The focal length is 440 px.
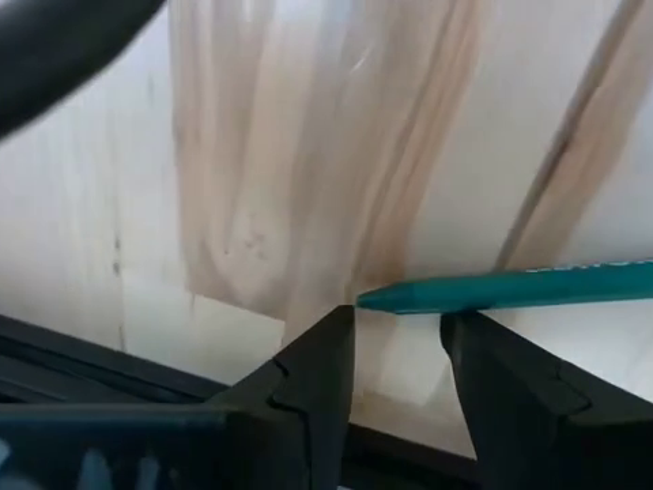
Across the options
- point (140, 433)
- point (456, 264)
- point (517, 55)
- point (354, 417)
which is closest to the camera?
point (140, 433)

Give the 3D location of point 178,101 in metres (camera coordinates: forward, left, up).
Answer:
(0.089, 0.029, 0.028)

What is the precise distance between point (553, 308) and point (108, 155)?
0.103 metres

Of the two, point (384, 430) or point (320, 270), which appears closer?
point (320, 270)

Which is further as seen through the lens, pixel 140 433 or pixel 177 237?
pixel 177 237

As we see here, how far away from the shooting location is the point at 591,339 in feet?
0.313

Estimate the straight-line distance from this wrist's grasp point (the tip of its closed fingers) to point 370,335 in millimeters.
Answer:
9

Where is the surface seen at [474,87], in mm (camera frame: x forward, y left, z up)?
(76, -26, 28)

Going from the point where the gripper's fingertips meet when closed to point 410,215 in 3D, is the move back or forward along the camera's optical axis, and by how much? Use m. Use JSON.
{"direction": "back", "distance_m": 0.019}

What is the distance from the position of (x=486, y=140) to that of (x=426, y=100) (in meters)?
0.013

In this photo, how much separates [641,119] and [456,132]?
32 millimetres

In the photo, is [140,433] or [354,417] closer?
[140,433]

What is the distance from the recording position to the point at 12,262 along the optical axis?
122 mm

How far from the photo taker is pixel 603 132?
0.074m

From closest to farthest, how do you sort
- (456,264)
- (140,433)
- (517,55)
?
(140,433) → (517,55) → (456,264)

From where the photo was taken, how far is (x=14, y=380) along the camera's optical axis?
129mm

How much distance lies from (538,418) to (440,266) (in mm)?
39

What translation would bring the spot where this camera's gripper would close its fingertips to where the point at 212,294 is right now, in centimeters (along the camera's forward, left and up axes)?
(0.2, 4.7, 0.8)

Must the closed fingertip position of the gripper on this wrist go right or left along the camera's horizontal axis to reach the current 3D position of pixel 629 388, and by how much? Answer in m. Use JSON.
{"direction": "right", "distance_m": 0.053}

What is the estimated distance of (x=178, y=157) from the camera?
0.312ft

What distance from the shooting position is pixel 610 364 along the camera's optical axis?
0.098 meters

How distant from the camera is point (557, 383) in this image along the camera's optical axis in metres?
0.063

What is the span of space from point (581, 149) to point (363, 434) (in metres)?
0.095

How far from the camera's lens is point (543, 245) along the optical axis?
0.282 feet

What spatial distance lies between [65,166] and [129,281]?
1.19 inches

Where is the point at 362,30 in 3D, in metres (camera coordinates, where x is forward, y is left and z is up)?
(0.076, -0.006, 0.037)

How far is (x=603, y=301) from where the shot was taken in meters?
0.084
